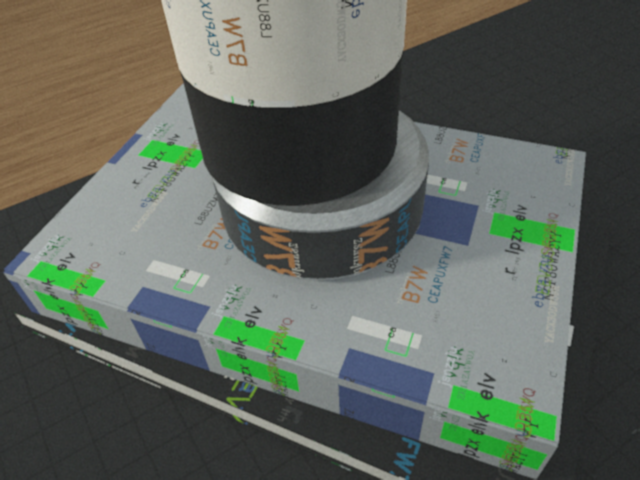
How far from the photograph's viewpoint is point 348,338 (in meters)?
0.20

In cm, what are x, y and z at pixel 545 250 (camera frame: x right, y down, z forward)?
(8.9, 0.4, 21.9)

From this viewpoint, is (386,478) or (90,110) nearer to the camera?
(386,478)

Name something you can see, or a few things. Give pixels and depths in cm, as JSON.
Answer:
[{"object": "book", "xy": [354, 341], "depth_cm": 19.5}]

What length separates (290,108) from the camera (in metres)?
0.16

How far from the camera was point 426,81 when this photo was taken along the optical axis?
0.38 metres

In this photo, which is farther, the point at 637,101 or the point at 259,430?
the point at 637,101

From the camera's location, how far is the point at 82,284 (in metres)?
0.22

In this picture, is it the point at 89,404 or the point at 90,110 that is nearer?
the point at 89,404

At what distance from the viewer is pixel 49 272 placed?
22.4cm

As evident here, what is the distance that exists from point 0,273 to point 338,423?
0.626 ft

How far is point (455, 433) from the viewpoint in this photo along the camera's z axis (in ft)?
0.61

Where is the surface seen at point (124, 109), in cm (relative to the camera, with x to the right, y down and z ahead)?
(-57.1, -38.1, 162.8)

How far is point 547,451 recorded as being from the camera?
0.17 meters

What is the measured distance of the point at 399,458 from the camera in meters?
0.20

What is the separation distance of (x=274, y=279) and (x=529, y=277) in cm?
9.7

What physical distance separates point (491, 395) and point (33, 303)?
0.19 meters

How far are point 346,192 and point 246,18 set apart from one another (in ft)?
0.23
